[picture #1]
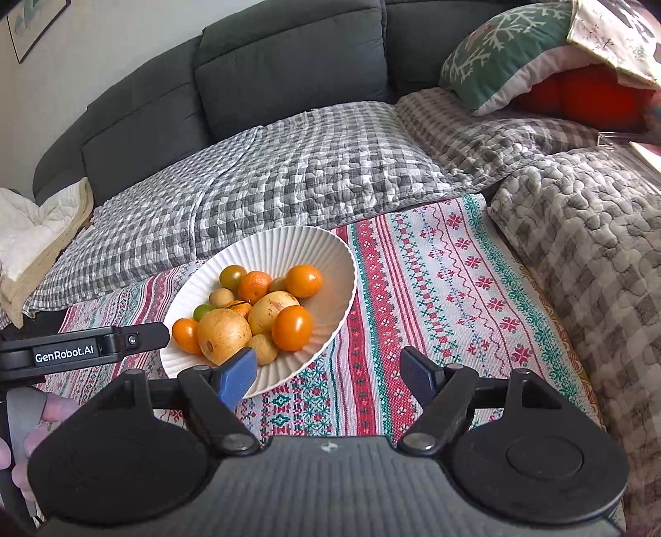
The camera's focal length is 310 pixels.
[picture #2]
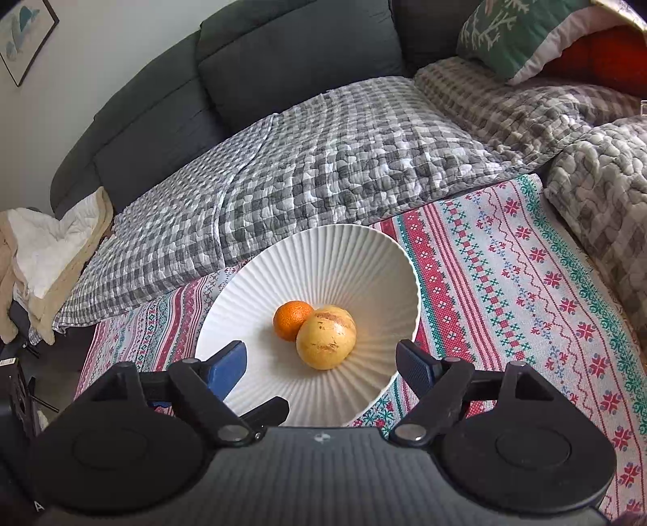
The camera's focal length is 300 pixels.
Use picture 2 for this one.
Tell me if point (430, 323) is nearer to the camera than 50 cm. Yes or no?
yes
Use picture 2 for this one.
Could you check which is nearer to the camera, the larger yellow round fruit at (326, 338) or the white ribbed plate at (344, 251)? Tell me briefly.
The larger yellow round fruit is the nearer one.
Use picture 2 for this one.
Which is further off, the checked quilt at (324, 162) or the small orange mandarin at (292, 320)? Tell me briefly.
The checked quilt is farther.
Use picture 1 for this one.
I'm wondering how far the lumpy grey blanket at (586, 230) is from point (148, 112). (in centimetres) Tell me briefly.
Roughly 114.2 cm.
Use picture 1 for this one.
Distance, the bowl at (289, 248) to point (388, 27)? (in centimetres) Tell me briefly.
Around 71.2 cm, point to point.
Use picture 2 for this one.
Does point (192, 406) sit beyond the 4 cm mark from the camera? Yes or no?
yes
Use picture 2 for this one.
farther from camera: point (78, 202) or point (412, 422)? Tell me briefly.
Point (78, 202), I'd say.
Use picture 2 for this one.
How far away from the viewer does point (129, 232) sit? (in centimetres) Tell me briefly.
The camera is 60.3 cm from point (129, 232).
